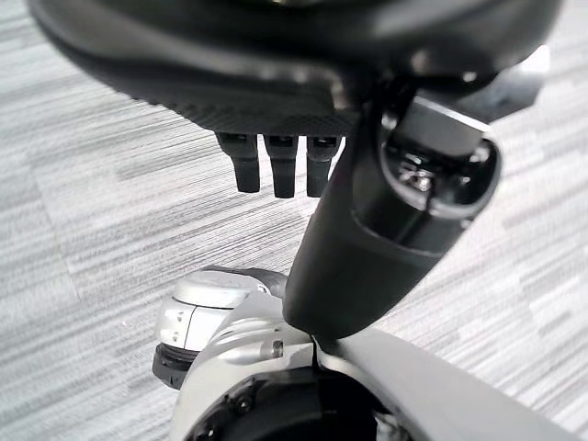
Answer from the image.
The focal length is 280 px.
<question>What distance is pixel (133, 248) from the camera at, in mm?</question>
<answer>around 533 millimetres</answer>
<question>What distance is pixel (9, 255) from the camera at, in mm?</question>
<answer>around 497 millimetres</answer>
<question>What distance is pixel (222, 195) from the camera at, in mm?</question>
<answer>around 569 millimetres</answer>
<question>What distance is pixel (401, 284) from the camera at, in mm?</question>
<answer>around 71 millimetres</answer>
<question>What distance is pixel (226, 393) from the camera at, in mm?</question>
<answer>around 104 millimetres</answer>
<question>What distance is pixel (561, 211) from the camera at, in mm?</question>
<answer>around 760 millimetres</answer>
